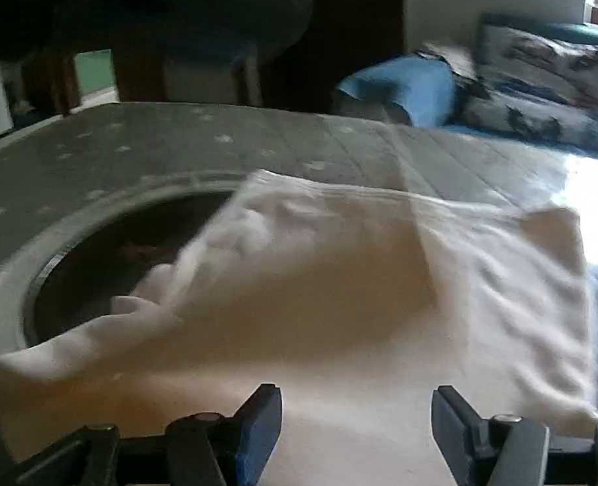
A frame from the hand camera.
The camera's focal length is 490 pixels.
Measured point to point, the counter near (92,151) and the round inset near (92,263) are 31.0 centimeters apart.
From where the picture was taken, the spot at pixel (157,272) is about 31.5 centimeters away.
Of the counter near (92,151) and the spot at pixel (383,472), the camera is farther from the counter near (92,151).
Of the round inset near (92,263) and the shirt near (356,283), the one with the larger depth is the round inset.
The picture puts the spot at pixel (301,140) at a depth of 55.2 centimeters.
